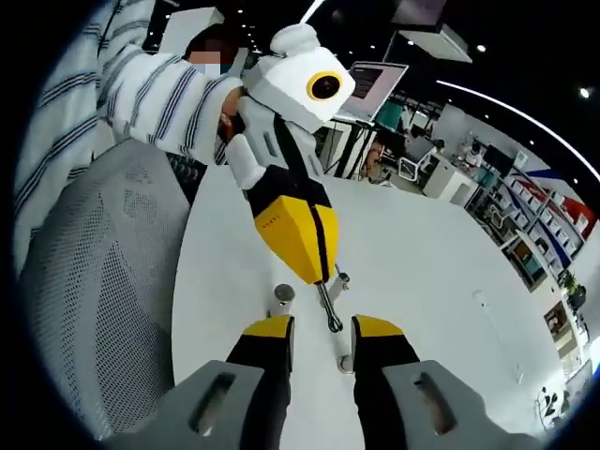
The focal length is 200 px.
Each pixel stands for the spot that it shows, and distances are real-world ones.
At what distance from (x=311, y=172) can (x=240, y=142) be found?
6.0 centimetres

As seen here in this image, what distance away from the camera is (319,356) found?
0.632 feet

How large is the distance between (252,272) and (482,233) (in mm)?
991

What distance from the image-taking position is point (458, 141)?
154.41 inches

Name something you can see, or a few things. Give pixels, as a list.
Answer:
- cotter pin (328, 307)

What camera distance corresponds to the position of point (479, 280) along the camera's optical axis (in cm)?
39.4

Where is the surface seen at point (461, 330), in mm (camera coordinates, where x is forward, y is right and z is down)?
(256, 279, 188)

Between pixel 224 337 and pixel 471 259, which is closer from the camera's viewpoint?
pixel 224 337

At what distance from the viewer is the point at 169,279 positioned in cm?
22.8

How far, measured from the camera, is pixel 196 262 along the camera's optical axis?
23.6cm

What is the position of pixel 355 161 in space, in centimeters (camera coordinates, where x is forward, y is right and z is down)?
(185.9, 43.2, -67.2)

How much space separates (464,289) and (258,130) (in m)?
0.499

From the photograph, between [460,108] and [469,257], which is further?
[460,108]

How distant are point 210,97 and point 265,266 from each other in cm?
22.0

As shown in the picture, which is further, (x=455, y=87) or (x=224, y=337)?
(x=455, y=87)

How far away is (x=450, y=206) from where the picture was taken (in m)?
0.763

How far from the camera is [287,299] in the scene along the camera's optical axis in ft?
0.567

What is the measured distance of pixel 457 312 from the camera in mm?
289
